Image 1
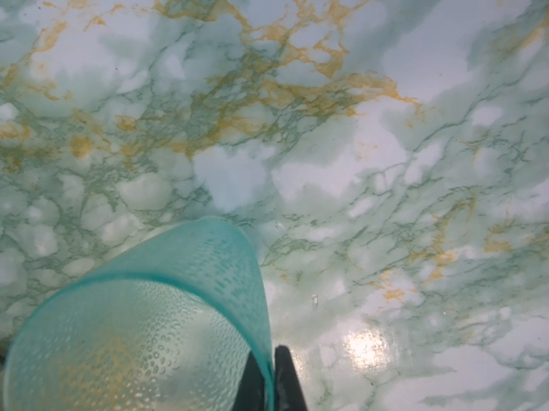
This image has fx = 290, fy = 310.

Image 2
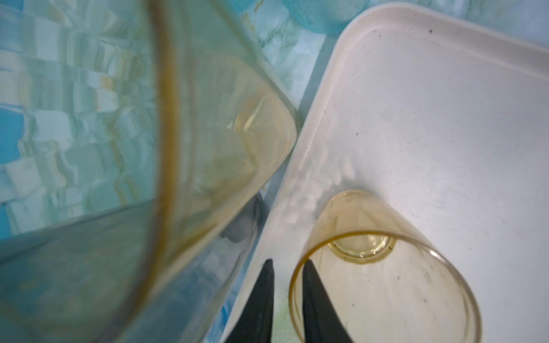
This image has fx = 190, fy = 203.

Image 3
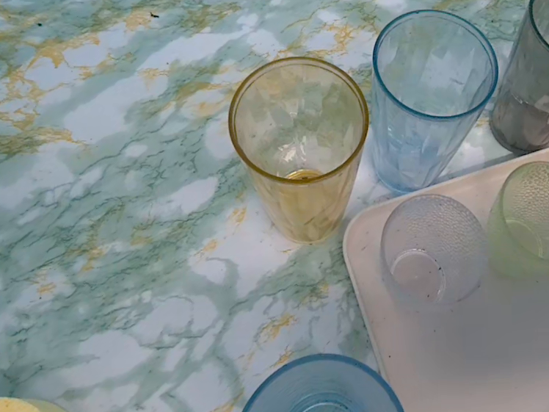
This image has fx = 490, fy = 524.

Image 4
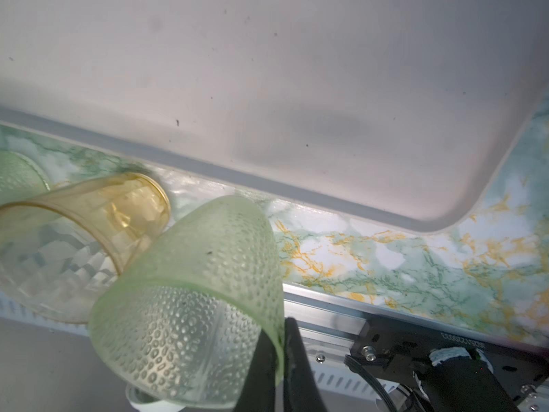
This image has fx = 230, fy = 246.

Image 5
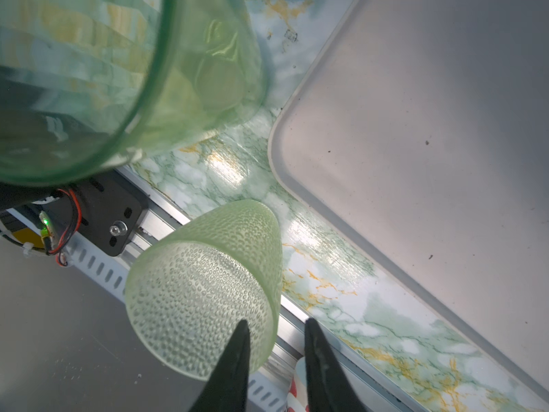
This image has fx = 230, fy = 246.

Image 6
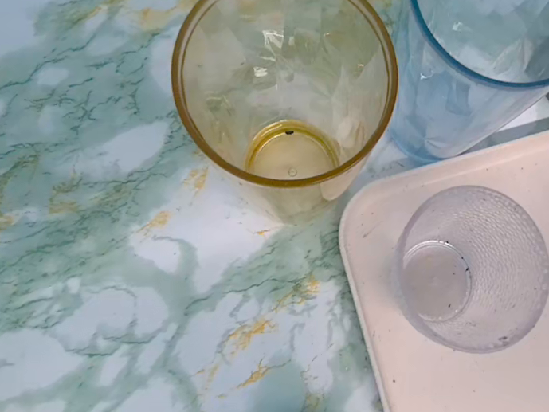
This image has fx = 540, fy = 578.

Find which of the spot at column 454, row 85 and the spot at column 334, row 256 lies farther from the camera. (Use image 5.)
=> spot at column 334, row 256
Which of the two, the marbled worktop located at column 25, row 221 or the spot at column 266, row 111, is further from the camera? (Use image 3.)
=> marbled worktop located at column 25, row 221
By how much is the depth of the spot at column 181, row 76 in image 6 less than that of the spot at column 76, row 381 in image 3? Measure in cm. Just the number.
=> 19.0
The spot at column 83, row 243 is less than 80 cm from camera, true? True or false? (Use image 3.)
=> true
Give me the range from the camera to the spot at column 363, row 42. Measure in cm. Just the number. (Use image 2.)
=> 13.1
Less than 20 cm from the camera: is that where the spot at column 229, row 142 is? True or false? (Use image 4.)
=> true
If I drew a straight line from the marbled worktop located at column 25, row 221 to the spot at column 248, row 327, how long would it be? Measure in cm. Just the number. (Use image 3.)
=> 19.9
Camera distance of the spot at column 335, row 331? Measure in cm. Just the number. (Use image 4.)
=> 24.1
